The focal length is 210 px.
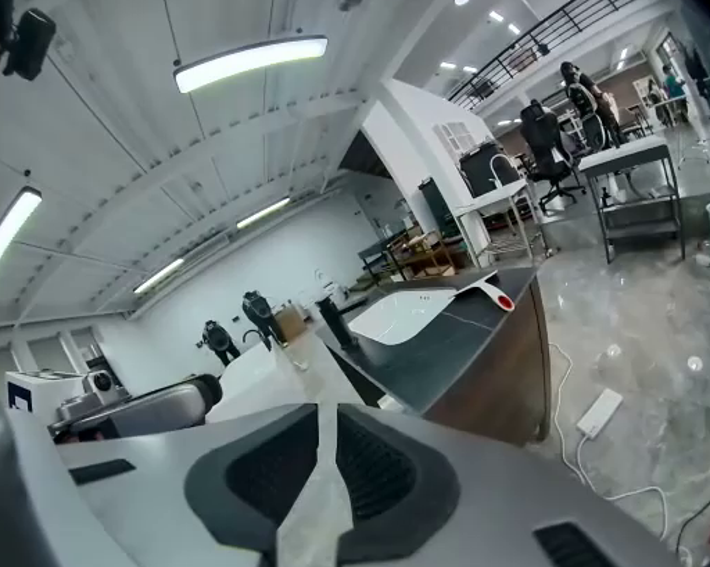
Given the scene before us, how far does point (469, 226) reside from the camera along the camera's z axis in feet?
7.892

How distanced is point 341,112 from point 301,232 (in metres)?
2.885

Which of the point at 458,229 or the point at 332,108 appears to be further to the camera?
the point at 458,229

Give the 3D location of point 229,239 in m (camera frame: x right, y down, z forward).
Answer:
(-2.838, -1.072, 4.284)

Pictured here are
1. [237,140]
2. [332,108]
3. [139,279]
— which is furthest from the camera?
[139,279]

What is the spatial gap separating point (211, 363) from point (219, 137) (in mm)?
4700

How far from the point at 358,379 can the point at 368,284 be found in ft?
13.147

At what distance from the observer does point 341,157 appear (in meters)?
3.945

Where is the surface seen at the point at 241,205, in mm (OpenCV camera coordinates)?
(-2085, -1510, 3533)

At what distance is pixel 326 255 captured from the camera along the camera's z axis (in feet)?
17.464

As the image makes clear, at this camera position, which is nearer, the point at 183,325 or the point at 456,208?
the point at 456,208

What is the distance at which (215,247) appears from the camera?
13.409ft

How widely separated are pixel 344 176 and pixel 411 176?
9.041ft

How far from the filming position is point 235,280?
447.7 cm

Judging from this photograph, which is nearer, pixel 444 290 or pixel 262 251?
pixel 444 290

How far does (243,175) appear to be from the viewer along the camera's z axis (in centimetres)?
292.9

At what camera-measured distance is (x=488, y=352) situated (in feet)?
1.139

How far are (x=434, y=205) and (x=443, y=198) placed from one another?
202 millimetres

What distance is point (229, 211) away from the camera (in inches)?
135.39

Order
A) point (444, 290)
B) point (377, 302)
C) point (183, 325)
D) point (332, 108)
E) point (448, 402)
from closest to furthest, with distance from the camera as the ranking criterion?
point (448, 402), point (444, 290), point (377, 302), point (332, 108), point (183, 325)

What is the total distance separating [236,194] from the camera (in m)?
3.313

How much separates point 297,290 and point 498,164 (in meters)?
4.541

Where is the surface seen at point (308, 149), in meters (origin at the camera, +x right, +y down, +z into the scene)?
(-0.772, -2.430, 3.412)
